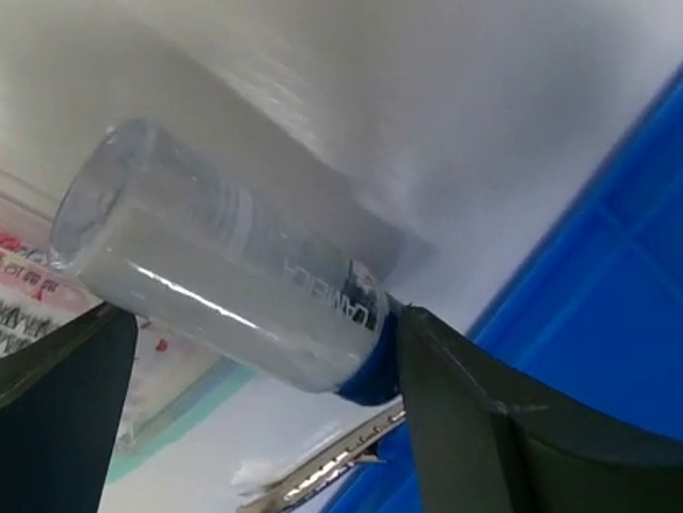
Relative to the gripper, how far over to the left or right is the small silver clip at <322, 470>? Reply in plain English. Close to 1.9 centimeters to the right.
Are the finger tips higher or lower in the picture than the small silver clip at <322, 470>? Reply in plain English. The finger tips are higher in the picture.
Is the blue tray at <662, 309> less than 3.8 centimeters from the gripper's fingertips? No.
